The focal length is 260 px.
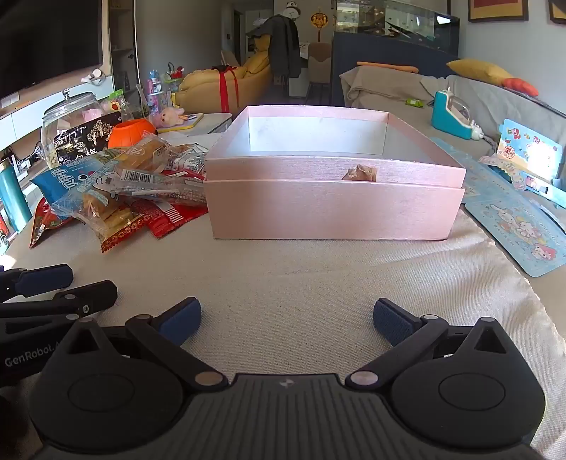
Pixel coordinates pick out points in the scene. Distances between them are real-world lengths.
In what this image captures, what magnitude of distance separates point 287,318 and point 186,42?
4.447 metres

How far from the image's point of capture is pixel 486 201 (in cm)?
42.2

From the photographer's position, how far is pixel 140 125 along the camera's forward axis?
591 millimetres

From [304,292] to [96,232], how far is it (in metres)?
0.189

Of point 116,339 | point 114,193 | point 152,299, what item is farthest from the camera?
point 114,193

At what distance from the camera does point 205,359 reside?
0.415 ft

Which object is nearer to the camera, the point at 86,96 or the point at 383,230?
the point at 383,230

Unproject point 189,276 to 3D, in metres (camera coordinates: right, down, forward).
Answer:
(-0.068, 0.026, 0.174)

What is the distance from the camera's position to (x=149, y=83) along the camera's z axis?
252.4 centimetres

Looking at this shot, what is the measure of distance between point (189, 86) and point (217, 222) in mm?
1805

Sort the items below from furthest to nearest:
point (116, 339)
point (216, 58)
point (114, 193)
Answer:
point (216, 58), point (114, 193), point (116, 339)

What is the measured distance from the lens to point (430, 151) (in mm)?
217

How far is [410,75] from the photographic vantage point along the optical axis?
134.9 centimetres

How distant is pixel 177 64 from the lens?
2988 millimetres

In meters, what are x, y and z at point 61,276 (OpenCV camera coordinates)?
(-0.180, 0.030, 0.152)

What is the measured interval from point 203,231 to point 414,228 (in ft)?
0.569

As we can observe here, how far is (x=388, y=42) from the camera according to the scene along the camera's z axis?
135.1 centimetres

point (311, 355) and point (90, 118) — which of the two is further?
point (90, 118)

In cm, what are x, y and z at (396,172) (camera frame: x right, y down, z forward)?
(7.6, -4.6, 16.8)

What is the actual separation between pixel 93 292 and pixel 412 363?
0.558 feet

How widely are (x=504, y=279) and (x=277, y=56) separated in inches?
75.86

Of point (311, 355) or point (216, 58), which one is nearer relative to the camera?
point (311, 355)

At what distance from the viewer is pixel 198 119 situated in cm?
103.3
